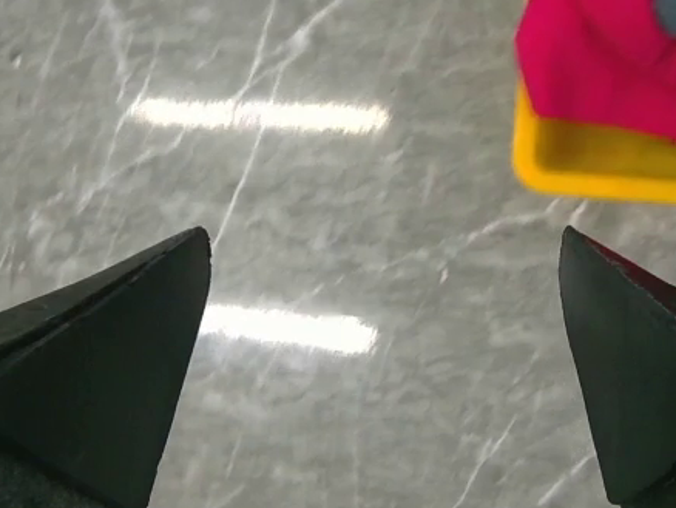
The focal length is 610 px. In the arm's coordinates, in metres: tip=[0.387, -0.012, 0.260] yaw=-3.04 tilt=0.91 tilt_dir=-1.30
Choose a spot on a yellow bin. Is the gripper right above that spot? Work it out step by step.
Yellow bin: pixel (570, 158)
Spot straight below the gripper: (480, 205)
Gap right in the image ≈ 0.055 m
Gap up in the image ≈ 0.030 m
Image right, in the arm's axes = (cos(yaw), sin(yaw)) = (cos(-3.04), sin(-3.04)) = (-0.995, -0.101)
Image up, in the arm's axes = (-sin(yaw), cos(yaw)) = (0.101, -0.995)
Move = gap right * image right + gap up * image up = 0.055 * (-0.995, -0.101) + 0.030 * (0.101, -0.995) = (-0.052, -0.035) m
New position = tip + move = (0.387, -0.012) + (-0.052, -0.035) = (0.335, -0.047) m
Distance to move = sqrt((-0.052)^2 + (-0.035)^2) = 0.063 m
Lined up (within 0.02 m)? 0.063 >= 0.02, so no
